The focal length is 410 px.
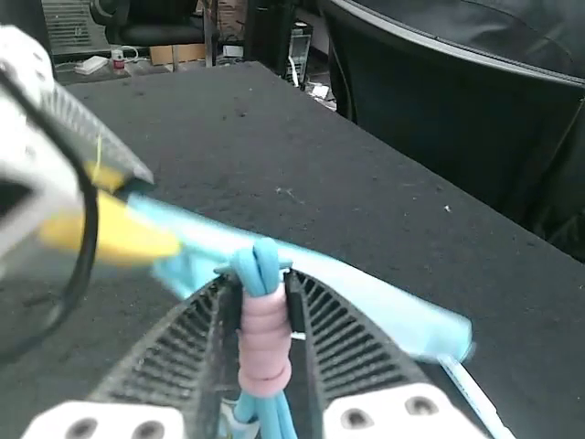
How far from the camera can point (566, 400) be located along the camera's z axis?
301 millimetres

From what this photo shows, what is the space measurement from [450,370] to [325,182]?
0.230 metres

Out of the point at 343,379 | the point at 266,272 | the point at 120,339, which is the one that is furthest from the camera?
the point at 120,339

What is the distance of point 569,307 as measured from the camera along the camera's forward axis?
0.372m

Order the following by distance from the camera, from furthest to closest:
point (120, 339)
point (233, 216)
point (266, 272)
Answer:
point (233, 216) → point (120, 339) → point (266, 272)

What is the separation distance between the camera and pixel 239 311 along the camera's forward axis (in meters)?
0.128

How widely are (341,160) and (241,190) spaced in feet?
0.453

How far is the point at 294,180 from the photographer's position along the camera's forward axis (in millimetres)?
450

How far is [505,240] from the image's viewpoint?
42.9 centimetres

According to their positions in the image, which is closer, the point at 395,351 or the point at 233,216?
the point at 395,351

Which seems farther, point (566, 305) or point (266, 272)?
point (566, 305)

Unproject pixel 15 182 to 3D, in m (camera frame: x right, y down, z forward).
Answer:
(-0.074, -0.009, 0.114)

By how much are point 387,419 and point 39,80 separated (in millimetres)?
166

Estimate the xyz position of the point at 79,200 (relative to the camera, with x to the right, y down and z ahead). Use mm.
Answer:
(-64, -5, 128)

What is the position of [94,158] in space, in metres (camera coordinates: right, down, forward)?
(-0.088, -0.026, 0.190)

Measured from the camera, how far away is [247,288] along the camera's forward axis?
0.405 ft

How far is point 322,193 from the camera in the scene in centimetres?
44.0

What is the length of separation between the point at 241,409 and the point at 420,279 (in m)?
0.262

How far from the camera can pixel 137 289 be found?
313 mm

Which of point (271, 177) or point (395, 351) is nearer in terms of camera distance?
point (395, 351)

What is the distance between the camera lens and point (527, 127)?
1.640ft

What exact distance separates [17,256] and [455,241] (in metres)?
0.383

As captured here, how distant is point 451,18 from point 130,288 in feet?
1.703
